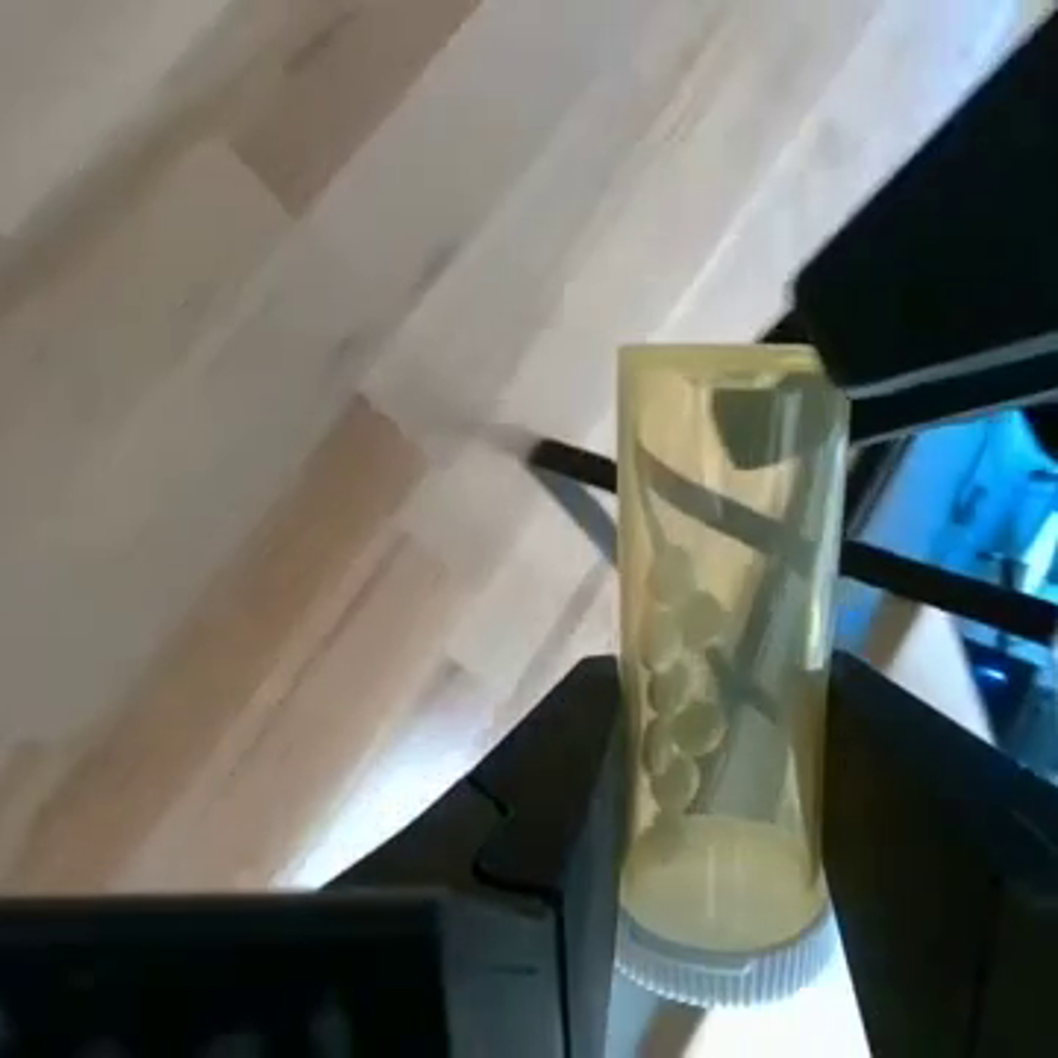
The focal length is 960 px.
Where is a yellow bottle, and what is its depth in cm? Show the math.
Location: (721, 630)
Edges: (731, 345), (731, 1003)
Apparent span = 1003 - 345 = 658 px
True span: about 7.0 cm
Depth = focal length * true span / apparent span = 960 * 7.0 / 658 = 10.2 cm
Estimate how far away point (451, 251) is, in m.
0.281
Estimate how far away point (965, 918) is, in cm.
6.3
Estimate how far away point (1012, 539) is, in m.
3.578
